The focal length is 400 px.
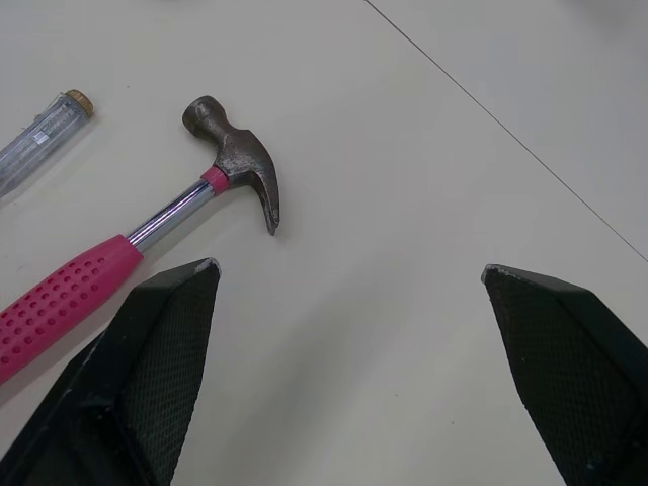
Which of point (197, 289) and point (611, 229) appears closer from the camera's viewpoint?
point (197, 289)

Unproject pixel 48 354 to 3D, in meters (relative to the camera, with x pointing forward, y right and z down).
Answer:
(0.148, -0.105, 0.041)

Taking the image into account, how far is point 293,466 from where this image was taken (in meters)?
0.144

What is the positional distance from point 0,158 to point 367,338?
17.4 centimetres

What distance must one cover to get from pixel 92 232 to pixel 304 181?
0.098m

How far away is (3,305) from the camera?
0.498ft

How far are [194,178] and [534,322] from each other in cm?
15.7

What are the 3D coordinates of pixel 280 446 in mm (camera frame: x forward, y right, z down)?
(145, -17, 74)

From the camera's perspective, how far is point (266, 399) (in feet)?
0.500

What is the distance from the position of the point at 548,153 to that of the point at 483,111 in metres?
0.053

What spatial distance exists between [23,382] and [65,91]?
0.423 feet

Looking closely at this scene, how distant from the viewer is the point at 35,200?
16.4 centimetres

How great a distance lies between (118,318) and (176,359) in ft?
0.044

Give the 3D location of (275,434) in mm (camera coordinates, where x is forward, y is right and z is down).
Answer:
(147, -19, 70)

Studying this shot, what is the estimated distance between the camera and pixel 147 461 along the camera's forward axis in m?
0.061

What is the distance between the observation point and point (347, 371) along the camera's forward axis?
0.171 meters

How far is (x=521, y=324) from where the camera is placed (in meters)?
0.085

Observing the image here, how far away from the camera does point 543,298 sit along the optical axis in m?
0.076

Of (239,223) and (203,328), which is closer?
(203,328)

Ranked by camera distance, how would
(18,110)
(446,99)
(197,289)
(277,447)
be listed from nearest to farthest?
(197,289)
(277,447)
(18,110)
(446,99)

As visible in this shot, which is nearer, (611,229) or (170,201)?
(170,201)

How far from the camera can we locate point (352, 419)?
0.533 feet

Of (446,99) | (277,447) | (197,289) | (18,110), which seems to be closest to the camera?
(197,289)
